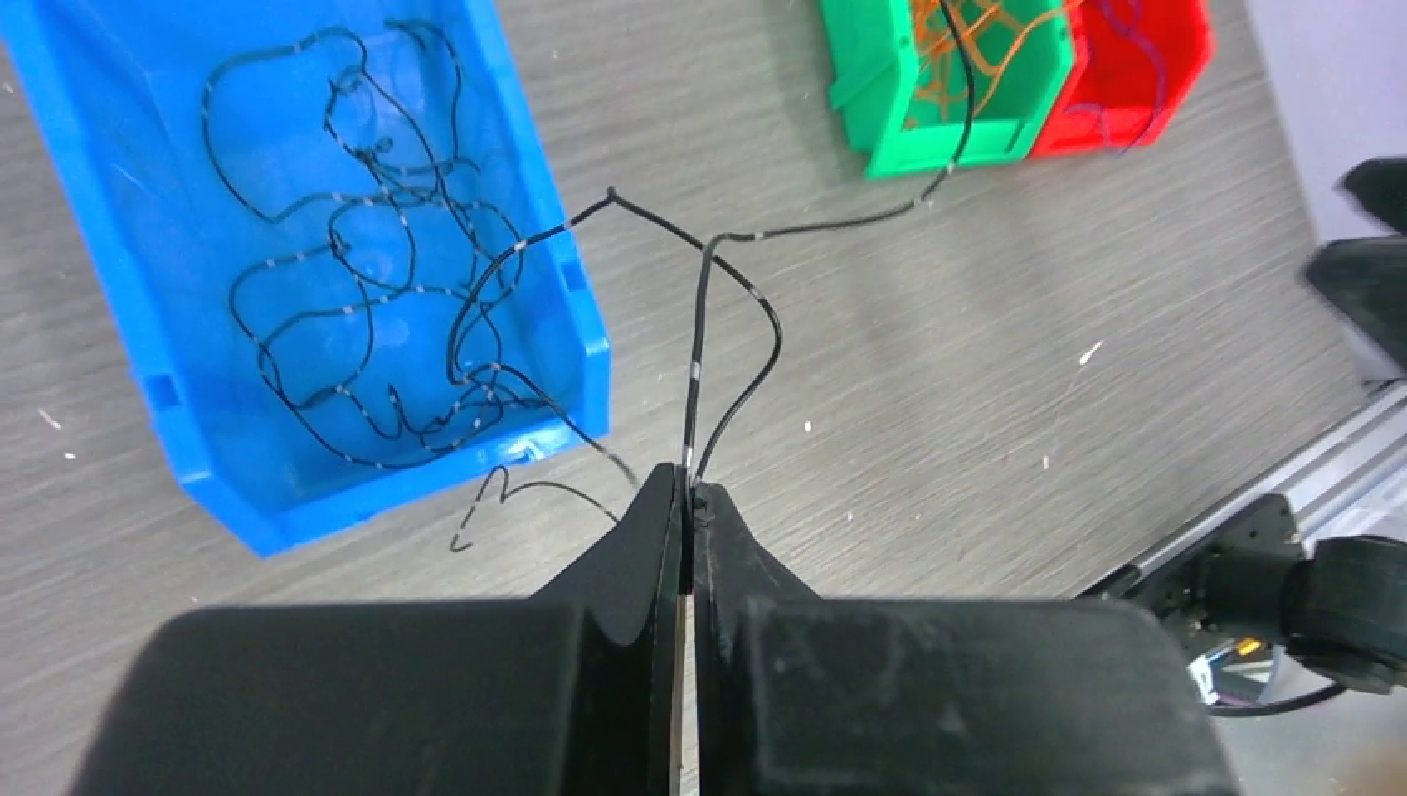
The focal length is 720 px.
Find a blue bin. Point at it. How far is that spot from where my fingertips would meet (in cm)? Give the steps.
Where the fingertips would meet: pixel (688, 488), depth ≈ 14.9 cm
Blue bin: pixel (231, 111), depth ≈ 33.5 cm
Ahead = object depth - fingertip depth = 33.5 - 14.9 = 18.6 cm
Right of the fingertips ≈ -22.0 cm
Down from the fingertips ≈ -15.4 cm
Total distance = √(ahead² + right² + down²) = √(18.6² + (-22.0)² + (-15.4)²) = 32.7 cm
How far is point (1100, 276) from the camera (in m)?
0.52
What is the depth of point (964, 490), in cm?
47.1
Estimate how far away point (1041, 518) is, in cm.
49.1
